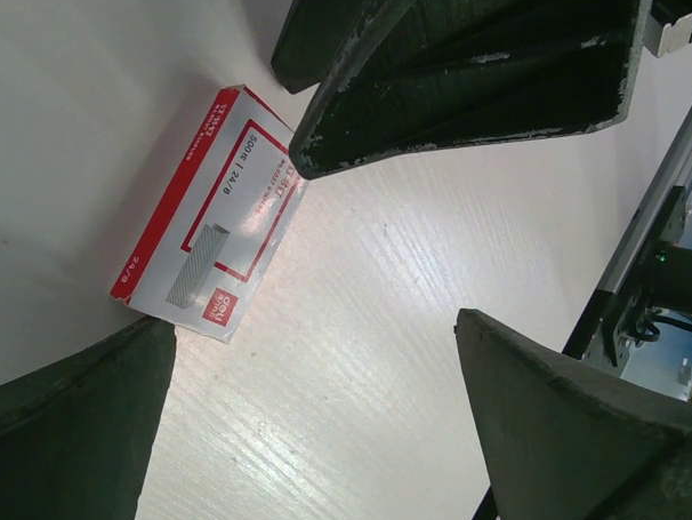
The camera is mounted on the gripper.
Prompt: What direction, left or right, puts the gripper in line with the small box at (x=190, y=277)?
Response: Pretty sure it's left.

